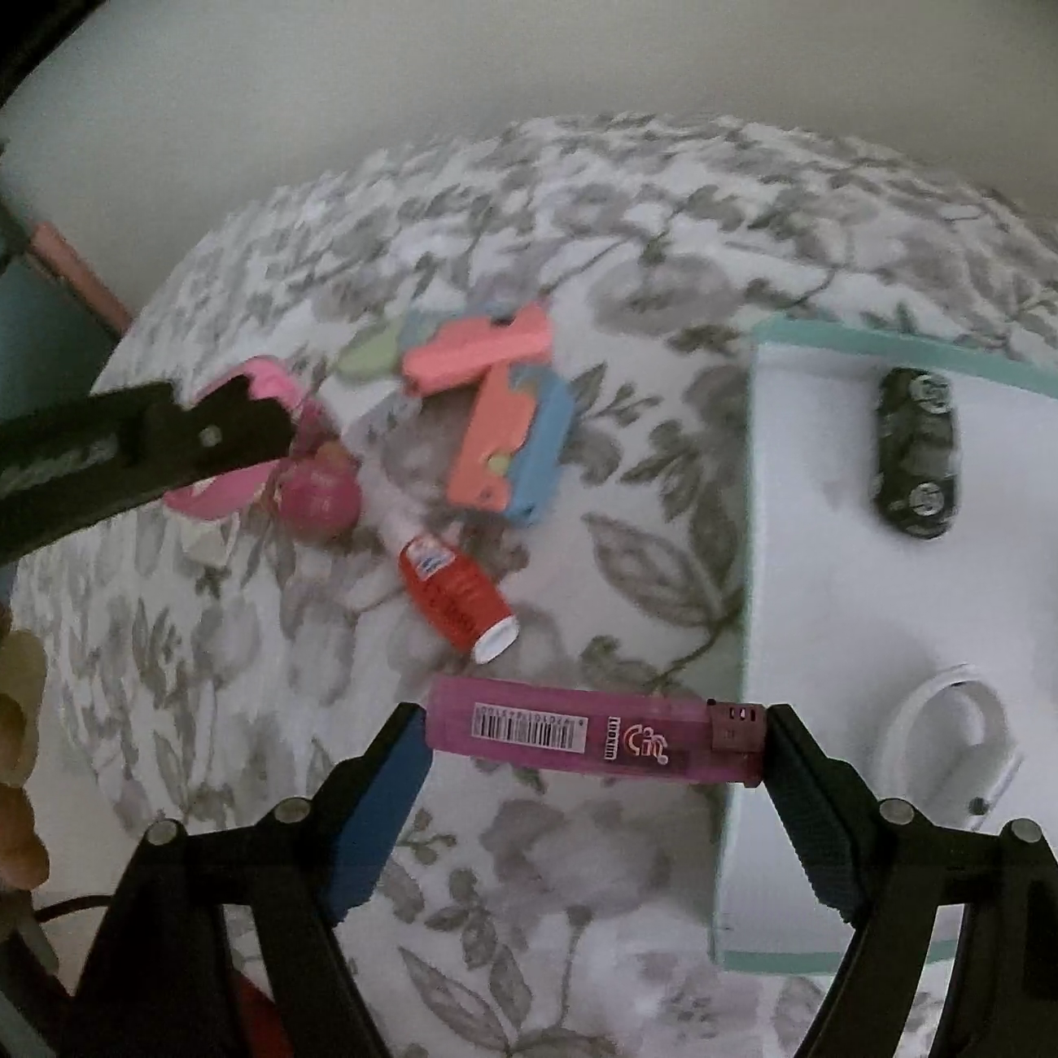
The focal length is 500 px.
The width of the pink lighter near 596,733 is 1.8 centimetres.
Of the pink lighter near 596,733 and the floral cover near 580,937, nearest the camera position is the pink lighter.
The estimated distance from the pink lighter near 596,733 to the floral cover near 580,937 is 10.3 centimetres.
